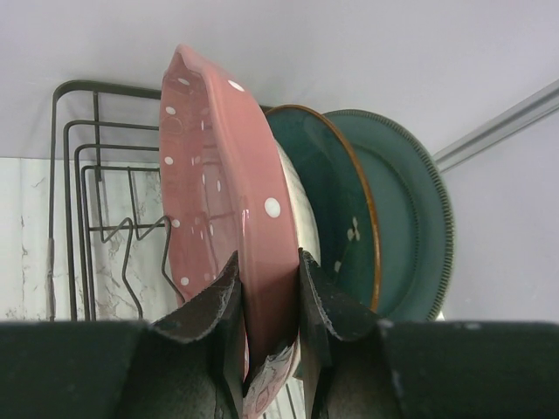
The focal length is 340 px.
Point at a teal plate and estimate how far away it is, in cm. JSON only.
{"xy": [325, 161], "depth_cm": 22.9}
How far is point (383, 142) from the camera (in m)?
0.263
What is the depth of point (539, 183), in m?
0.472
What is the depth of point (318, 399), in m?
0.078
